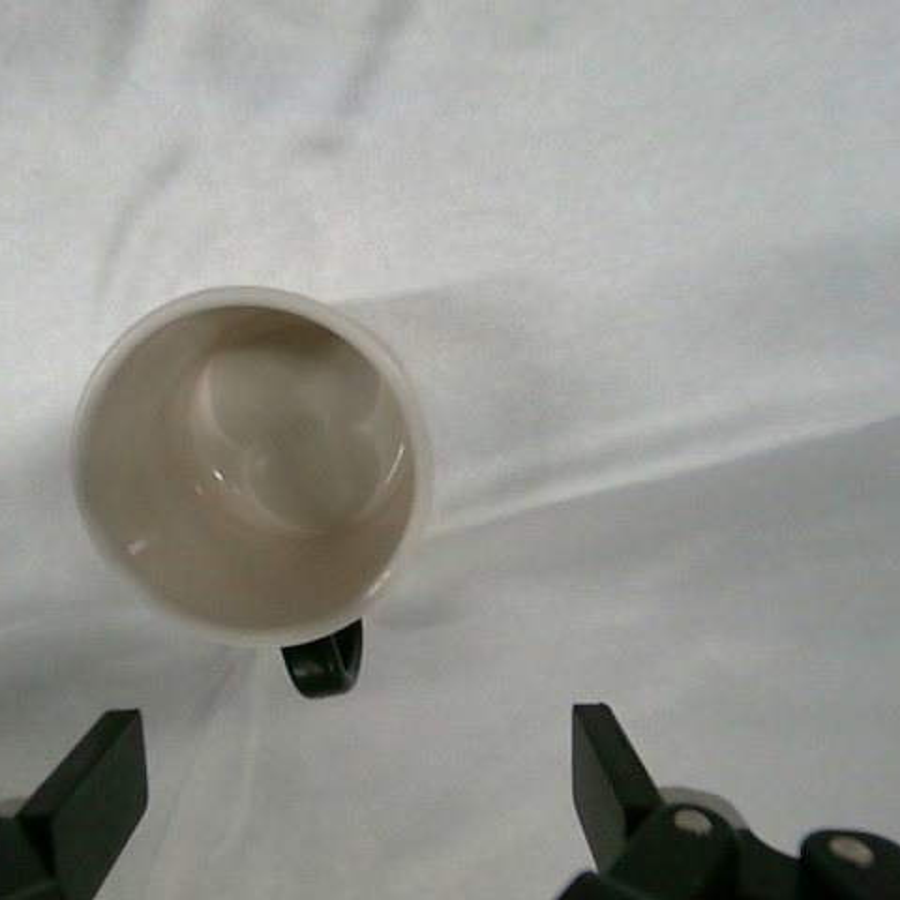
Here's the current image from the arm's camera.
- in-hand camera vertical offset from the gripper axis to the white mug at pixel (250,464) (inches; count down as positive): -1.7
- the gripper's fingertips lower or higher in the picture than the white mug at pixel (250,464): lower
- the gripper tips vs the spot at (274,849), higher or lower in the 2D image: higher
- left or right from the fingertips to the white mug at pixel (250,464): left
